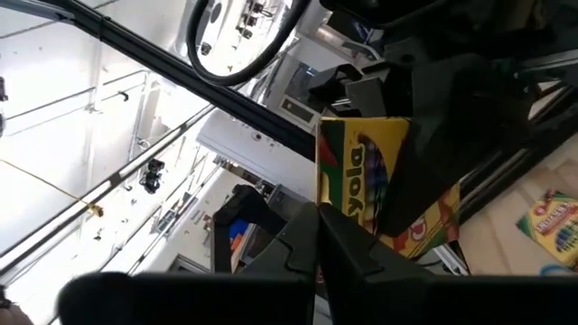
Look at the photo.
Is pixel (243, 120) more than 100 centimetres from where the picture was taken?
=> No
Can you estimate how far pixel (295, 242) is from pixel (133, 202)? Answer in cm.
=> In the real scene, pixel (133, 202) and pixel (295, 242) are separated by 508.1 centimetres, point to point.
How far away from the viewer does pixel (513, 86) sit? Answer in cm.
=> The estimated depth of pixel (513, 86) from the camera is 12.0 centimetres.
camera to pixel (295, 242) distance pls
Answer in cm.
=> The estimated depth of pixel (295, 242) from the camera is 7.2 centimetres.
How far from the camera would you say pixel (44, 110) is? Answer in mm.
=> Pixel (44, 110) appears at a camera distance of 2494 millimetres.
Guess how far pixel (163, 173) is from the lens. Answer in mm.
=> In camera coordinates, pixel (163, 173) has a depth of 4637 millimetres.
